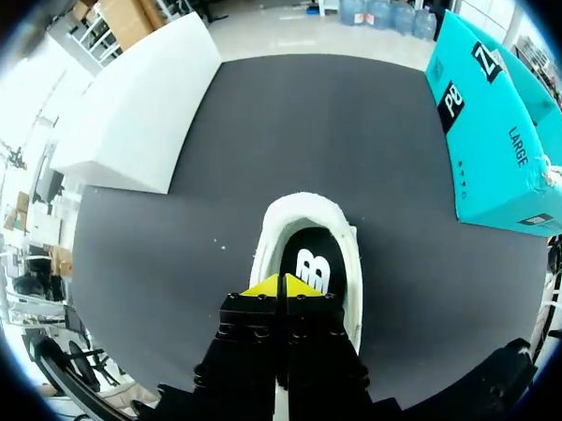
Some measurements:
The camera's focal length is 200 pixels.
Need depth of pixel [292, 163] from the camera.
23.8 centimetres
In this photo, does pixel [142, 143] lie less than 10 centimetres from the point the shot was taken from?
nope
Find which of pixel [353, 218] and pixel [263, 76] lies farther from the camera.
pixel [263, 76]
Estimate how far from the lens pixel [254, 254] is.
22.0 centimetres
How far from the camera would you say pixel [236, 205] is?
23.9 centimetres
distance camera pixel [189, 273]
23.0 centimetres
